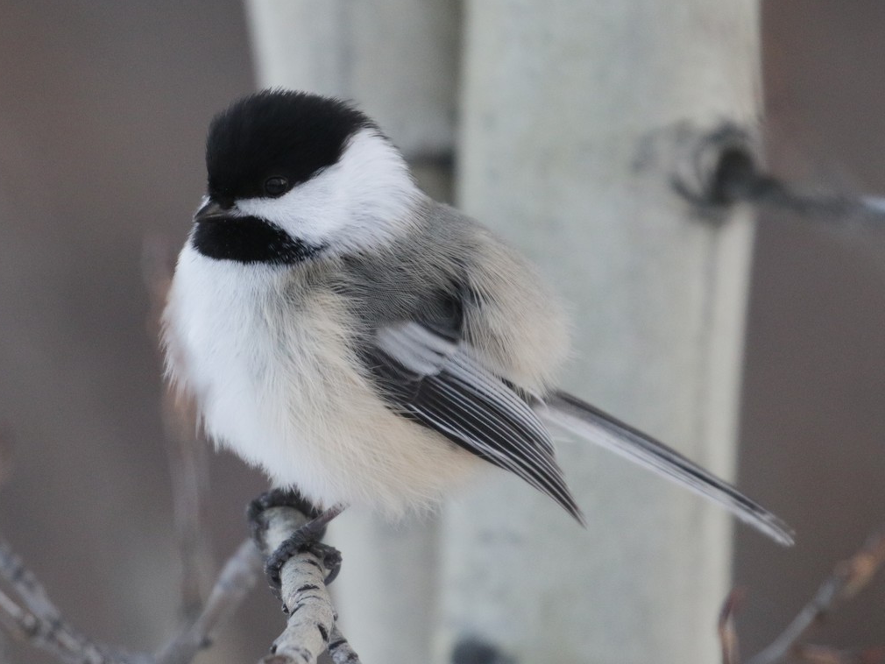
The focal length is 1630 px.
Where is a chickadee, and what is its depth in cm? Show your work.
Position in the image: (374, 325)
Edges: (206, 203), (790, 543)
Apparent size = √((790 − 206)² + (543 − 203)²) = 676 px
Physical size ≈ 11.2 cm
Depth = focal length × physical size ÷ apparent size = 1630 × 11.2 ÷ 676 = 27.0 cm
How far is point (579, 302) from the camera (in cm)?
27.8
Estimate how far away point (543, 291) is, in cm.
28.0
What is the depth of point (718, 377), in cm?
27.9
